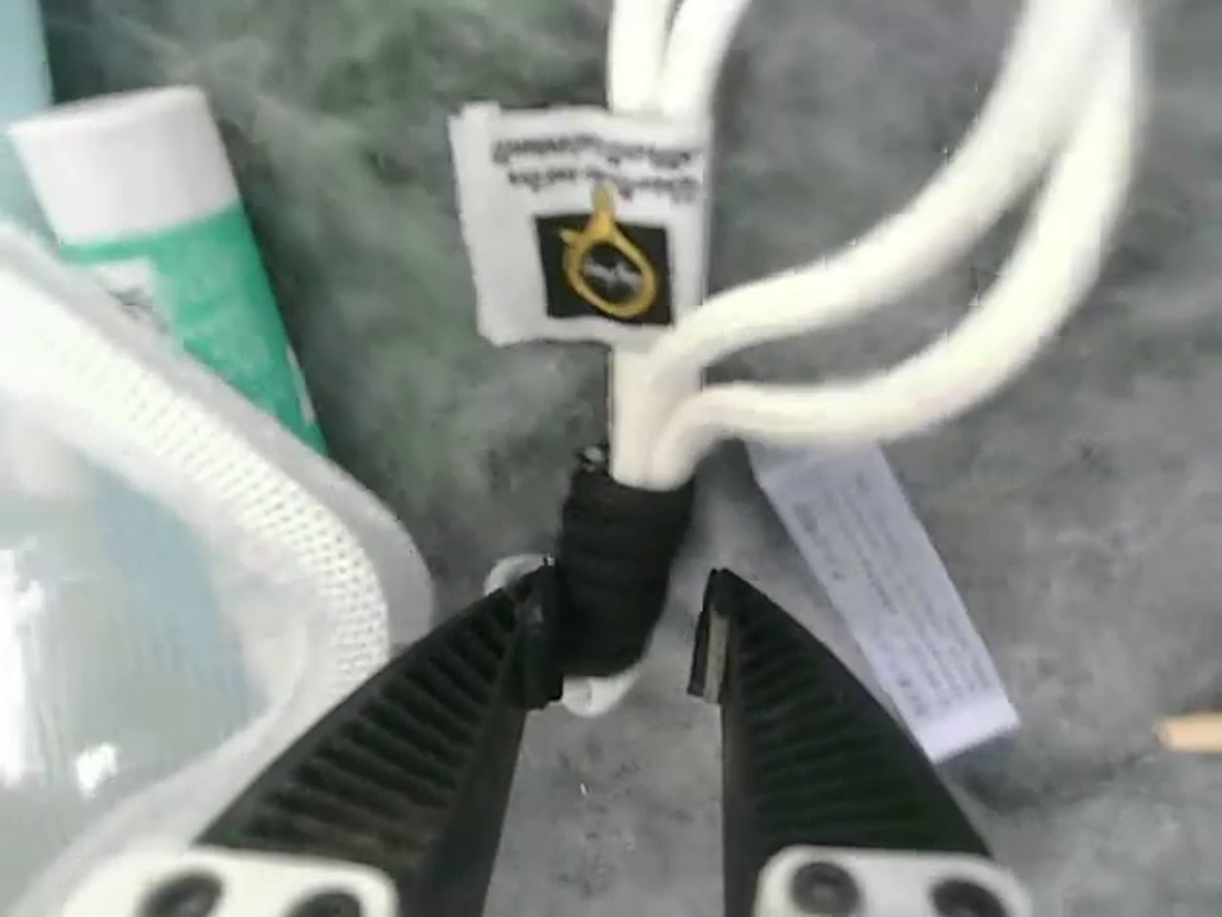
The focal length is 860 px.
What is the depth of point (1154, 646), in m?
0.146
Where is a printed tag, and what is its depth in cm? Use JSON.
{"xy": [583, 218], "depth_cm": 11.2}
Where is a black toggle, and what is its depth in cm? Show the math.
Location: (615, 526)
Endpoints: (554, 552), (666, 585)
Span in pixels = sqrt((666 - 554)**2 + (585 - 552)**2) = 117 px
Physical span ~ 1.7 cm
Distance = focal length * physical span / span in pixels = 860 * 1.7 / 117 = 12.5 cm
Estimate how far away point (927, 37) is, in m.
0.103
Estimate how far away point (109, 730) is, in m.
0.150
